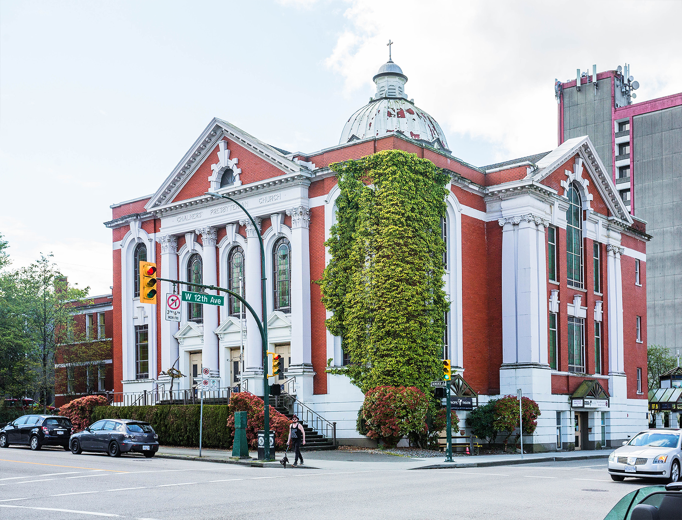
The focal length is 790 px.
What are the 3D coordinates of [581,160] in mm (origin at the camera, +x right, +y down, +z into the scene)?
(12792, -5305, 42156)

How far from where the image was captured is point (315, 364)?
35.3 meters

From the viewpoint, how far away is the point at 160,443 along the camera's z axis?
3488cm

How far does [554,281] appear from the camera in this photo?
39125 millimetres

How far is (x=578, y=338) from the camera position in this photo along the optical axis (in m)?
41.2

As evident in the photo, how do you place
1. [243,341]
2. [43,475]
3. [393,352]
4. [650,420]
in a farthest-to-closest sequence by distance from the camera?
[650,420]
[243,341]
[393,352]
[43,475]

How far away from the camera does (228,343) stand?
127 feet

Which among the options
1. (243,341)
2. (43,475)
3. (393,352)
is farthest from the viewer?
(243,341)

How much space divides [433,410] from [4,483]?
17.6 m

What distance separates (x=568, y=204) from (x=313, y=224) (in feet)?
44.1

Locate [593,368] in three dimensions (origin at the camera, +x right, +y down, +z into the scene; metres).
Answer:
(13.25, 5.67, 41.66)

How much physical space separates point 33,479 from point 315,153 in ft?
67.7

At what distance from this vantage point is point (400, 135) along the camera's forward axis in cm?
3378

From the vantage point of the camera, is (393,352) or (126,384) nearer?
(393,352)

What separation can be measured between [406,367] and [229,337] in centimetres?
1078

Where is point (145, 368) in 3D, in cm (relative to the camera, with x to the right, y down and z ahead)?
(-1061, 591, 4316)

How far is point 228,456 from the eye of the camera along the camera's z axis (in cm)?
2820

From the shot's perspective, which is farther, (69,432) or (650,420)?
(650,420)

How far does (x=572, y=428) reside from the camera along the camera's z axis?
38.7 meters

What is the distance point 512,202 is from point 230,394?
52.2ft

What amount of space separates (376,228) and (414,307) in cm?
368

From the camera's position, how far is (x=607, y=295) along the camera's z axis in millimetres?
43750
